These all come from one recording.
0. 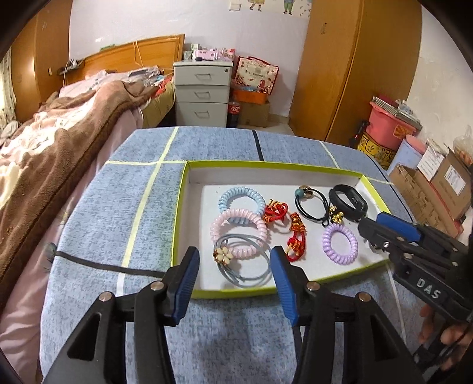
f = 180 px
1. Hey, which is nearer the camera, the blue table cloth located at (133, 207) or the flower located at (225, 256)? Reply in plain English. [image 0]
The flower is closer to the camera.
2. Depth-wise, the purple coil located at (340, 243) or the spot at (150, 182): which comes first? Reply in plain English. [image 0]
The purple coil located at (340, 243) is closer to the camera.
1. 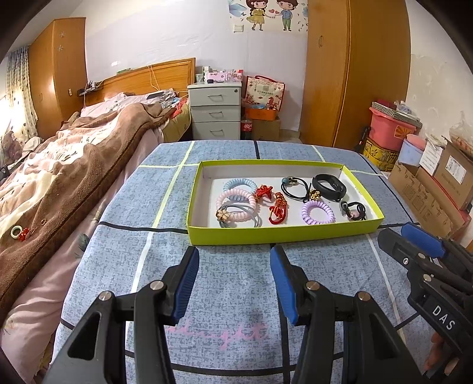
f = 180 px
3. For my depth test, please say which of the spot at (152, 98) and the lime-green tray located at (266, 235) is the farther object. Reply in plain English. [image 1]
The spot at (152, 98), it's more distant.
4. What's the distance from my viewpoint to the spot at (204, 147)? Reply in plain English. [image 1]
It's 0.414 meters away.
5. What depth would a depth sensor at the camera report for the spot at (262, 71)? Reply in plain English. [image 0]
That's 1.271 meters.
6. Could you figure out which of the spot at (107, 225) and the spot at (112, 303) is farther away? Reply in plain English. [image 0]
It's the spot at (107, 225).
